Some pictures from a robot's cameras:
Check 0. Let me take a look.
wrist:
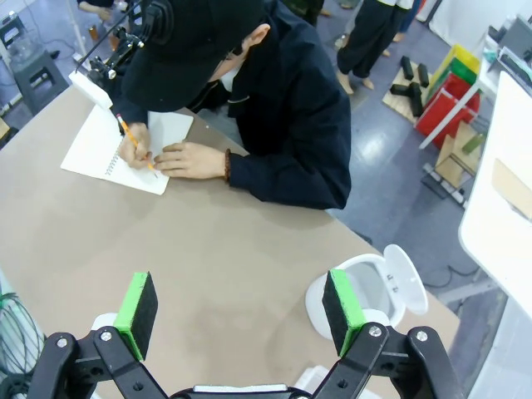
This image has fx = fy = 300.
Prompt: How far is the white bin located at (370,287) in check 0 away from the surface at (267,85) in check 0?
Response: 17.2 inches.

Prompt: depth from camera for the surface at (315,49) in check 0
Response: 20.3 inches.

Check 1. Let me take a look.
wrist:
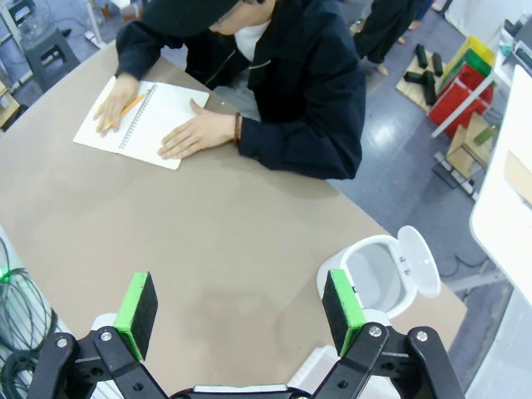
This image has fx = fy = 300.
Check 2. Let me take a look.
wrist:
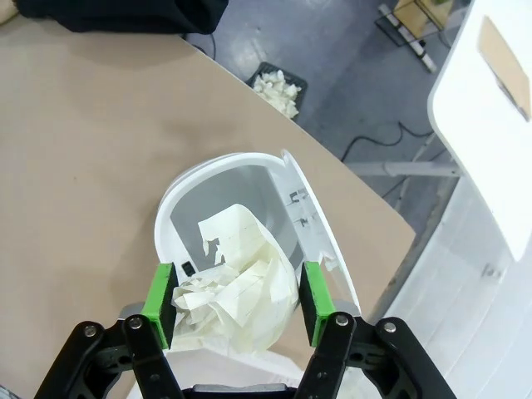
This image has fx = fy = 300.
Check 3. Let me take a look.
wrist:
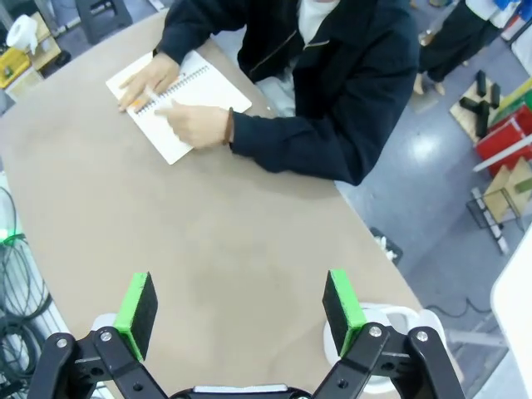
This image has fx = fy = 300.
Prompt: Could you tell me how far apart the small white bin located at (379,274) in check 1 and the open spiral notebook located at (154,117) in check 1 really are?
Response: 23.2 inches.

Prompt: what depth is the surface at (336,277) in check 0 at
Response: 4.9 inches.

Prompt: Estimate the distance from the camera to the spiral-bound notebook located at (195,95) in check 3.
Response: 23.5 inches.

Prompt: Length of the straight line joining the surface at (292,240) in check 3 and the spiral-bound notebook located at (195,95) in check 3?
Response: 14.1 inches.

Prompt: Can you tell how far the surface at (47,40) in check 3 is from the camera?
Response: 51.8 inches.

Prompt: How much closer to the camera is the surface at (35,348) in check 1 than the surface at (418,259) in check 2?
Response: 40.4 inches.

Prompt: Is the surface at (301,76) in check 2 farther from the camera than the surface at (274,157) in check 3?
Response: Yes.

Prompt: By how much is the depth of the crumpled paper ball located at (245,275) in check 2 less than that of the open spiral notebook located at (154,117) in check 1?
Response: 20.1 inches.

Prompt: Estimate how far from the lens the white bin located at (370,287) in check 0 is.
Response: 20.6 inches.

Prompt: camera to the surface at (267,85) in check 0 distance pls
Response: 22.4 inches.

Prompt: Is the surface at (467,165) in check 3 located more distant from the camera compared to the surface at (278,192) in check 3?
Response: Yes.

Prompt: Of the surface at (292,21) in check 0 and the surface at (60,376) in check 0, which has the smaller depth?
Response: The surface at (60,376) in check 0.

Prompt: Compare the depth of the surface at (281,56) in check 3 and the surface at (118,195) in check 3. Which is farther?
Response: The surface at (281,56) in check 3.

